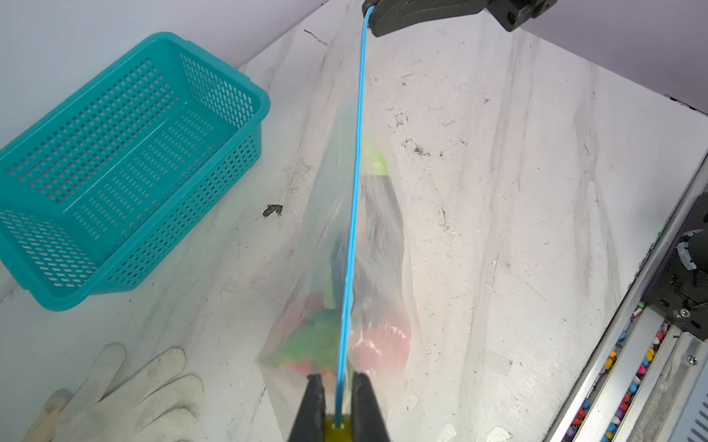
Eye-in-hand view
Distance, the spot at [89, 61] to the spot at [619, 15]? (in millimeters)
866 mm
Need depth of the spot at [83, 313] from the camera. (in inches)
16.0 in
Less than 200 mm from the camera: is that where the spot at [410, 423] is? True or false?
false
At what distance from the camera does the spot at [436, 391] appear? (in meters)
0.365 m
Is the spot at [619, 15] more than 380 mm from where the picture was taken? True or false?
true
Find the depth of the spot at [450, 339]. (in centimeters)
38.7 cm
